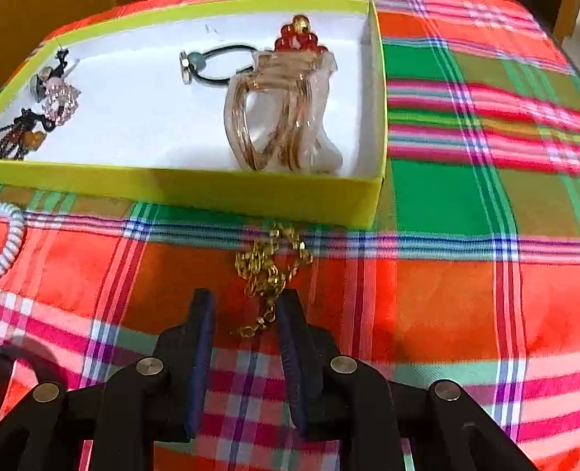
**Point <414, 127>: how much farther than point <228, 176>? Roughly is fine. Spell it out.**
two inches

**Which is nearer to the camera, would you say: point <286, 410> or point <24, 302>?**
point <286, 410>

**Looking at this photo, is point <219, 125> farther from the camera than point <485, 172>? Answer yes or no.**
yes

